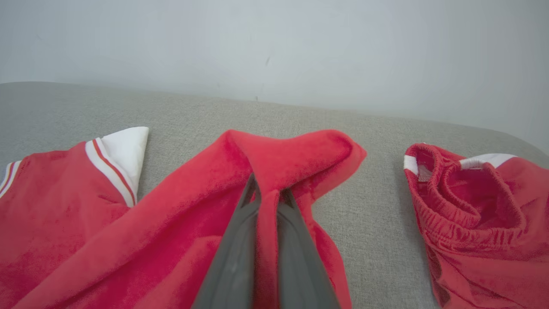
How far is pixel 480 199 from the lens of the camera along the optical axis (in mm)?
173

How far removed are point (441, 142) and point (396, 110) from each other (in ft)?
0.636

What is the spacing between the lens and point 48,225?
166mm

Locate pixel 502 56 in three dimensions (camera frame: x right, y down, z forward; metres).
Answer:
(0.385, -0.163, 0.327)

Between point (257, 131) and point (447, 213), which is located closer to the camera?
point (447, 213)

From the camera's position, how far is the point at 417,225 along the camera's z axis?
0.173 metres

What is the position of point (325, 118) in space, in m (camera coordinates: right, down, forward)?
(0.070, -0.047, 0.283)

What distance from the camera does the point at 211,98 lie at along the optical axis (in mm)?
298

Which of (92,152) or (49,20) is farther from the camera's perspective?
(49,20)

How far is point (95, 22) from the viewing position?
406 mm

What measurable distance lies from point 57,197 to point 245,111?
0.693 ft

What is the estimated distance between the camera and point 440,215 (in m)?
0.155

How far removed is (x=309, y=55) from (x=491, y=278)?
38.2cm

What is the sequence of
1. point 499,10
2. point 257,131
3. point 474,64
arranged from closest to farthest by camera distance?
point 257,131
point 499,10
point 474,64

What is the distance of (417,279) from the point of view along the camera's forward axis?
0.158 m

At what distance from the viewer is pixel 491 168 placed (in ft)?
0.536

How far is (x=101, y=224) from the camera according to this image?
155 millimetres

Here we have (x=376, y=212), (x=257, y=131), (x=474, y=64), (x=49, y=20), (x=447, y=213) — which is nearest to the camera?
(x=447, y=213)

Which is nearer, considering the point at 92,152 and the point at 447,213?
the point at 447,213

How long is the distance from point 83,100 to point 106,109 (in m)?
0.048

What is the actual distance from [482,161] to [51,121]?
460 millimetres

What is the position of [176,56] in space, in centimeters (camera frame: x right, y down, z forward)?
(-20.3, -20.6, 43.4)

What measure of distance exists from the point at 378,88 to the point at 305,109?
213mm
